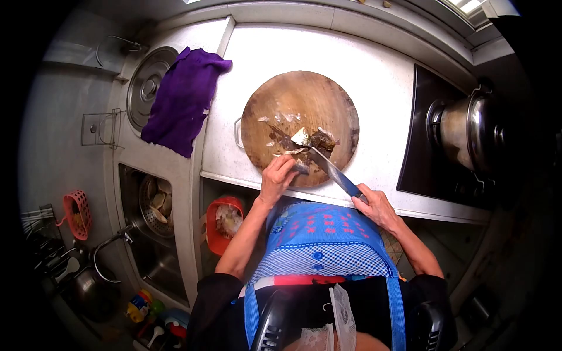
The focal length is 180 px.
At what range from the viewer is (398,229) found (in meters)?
0.339

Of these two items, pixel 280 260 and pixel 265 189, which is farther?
pixel 265 189

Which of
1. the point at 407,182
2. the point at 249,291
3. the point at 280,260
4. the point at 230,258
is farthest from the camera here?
the point at 407,182

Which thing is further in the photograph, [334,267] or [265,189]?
[265,189]

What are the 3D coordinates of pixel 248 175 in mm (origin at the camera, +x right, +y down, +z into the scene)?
(-138, 6, 537)

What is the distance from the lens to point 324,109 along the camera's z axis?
457 millimetres

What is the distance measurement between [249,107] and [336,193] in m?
0.360

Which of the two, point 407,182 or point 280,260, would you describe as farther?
point 407,182

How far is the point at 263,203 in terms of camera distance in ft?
1.408

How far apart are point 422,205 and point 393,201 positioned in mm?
134

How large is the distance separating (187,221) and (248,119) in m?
0.401

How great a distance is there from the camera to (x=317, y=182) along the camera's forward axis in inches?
19.41

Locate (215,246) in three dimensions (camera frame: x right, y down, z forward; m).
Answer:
(-0.356, 0.325, 0.710)

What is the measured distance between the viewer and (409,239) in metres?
0.323

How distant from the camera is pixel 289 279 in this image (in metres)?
0.222

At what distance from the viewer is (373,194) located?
370mm

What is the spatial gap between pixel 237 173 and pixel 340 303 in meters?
0.462

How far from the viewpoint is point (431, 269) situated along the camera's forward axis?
277 millimetres

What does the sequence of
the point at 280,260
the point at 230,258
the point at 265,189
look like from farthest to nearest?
1. the point at 265,189
2. the point at 230,258
3. the point at 280,260

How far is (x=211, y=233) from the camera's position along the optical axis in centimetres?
69.2

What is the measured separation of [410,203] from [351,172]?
0.836 ft

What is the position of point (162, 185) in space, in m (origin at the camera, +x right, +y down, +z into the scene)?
(-0.619, 0.055, 0.683)

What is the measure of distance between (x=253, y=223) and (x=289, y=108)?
30.9cm
